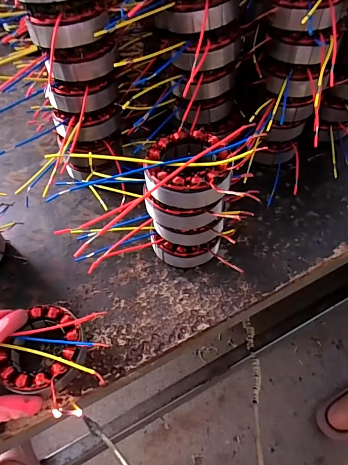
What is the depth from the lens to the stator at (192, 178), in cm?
34.2
